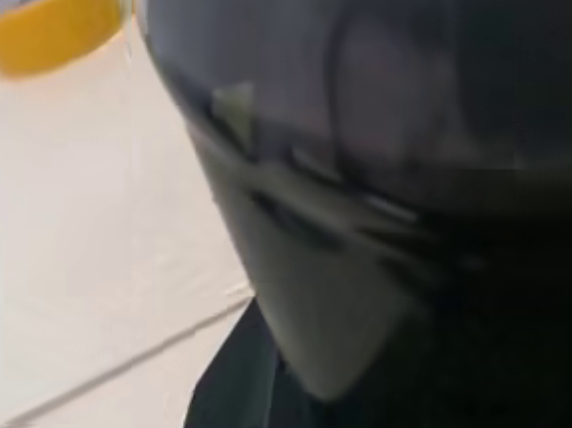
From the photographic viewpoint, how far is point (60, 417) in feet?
0.824

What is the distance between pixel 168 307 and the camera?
0.269 meters

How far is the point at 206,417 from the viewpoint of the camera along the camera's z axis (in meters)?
0.070

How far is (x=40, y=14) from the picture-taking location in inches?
16.85

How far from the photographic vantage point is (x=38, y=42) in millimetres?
435

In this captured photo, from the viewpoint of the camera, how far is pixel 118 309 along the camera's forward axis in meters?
0.276

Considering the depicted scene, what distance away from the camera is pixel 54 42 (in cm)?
43.3
